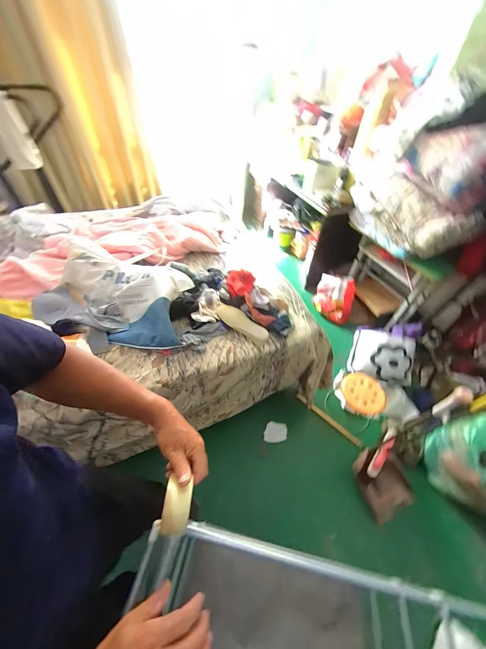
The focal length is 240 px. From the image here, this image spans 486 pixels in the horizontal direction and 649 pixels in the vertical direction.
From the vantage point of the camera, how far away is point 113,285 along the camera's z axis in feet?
3.478

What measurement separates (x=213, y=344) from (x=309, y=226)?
201.9 centimetres

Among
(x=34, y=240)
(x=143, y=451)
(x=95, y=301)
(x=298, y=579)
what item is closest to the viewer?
(x=298, y=579)

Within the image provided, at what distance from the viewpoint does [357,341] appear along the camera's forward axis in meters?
1.591

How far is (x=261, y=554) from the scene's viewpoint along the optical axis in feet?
1.611

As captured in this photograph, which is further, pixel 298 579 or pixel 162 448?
pixel 298 579

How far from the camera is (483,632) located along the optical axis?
2.900ft

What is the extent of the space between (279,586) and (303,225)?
2.666 metres

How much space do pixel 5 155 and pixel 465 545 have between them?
150.26 inches

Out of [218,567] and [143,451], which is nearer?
[218,567]

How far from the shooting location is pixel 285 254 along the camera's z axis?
2.735m

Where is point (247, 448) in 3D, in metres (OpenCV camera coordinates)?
(0.030, 0.844, 1.612)

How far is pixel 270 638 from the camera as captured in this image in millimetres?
669

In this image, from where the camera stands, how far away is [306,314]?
114.9cm

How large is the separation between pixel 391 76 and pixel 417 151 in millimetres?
753

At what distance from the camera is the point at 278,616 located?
2.279 feet

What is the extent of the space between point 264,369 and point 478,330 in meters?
1.369

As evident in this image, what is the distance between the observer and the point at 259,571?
2.457ft

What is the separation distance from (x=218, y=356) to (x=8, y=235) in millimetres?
1463

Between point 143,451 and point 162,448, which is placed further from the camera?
point 143,451

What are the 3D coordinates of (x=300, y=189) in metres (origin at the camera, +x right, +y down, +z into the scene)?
(0.488, -1.149, 2.015)

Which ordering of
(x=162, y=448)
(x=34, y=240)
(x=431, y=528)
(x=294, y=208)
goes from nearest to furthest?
(x=162, y=448), (x=34, y=240), (x=431, y=528), (x=294, y=208)

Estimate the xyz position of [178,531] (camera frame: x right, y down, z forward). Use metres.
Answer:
(-0.100, 0.320, 0.366)
